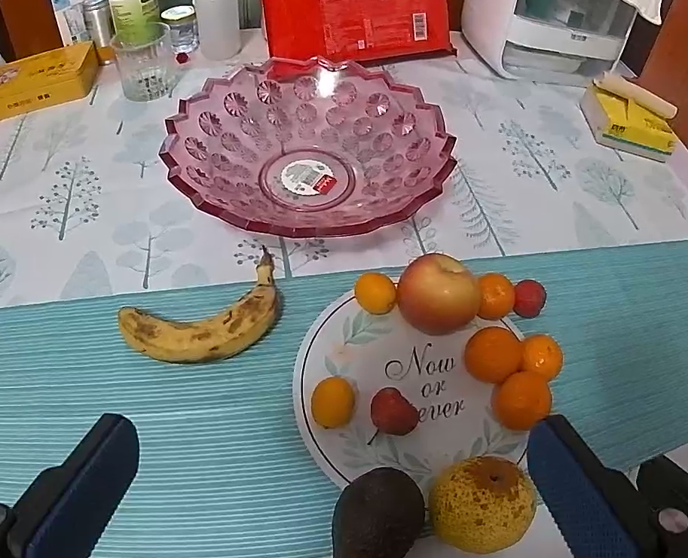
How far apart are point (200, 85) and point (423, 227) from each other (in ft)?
1.199

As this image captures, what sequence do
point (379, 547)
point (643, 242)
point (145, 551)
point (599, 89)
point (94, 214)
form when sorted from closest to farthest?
point (379, 547), point (145, 551), point (94, 214), point (643, 242), point (599, 89)

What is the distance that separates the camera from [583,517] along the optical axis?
7.8 centimetres

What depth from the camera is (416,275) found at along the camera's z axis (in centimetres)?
34.6

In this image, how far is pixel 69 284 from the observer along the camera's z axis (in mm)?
375

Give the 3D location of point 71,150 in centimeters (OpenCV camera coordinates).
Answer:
(-33.2, -16.0, 48.1)

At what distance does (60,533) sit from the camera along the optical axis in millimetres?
67

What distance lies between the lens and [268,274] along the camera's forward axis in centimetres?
38.7

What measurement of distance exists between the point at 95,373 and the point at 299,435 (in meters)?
0.173

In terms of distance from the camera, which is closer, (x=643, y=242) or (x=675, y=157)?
(x=643, y=242)

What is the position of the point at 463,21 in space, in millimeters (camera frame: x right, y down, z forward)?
(201, -428, 668)

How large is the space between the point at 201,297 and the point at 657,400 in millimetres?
428

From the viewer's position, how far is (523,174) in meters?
0.509

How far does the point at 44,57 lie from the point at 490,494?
0.775 meters

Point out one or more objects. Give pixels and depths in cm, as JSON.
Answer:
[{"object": "apple", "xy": [438, 294], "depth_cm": 33.6}, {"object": "red package", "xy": [356, 10], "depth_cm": 53.9}, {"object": "spotted banana", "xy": [202, 341], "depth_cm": 32.5}, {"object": "yellow box", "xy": [628, 116], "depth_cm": 53.4}, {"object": "white plate", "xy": [391, 379], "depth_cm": 35.2}, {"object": "dark avocado", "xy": [377, 526], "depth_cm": 24.2}]

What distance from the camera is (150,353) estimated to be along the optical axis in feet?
1.069

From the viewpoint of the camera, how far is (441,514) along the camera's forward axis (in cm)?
25.8

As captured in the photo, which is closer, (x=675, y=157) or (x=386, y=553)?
(x=386, y=553)
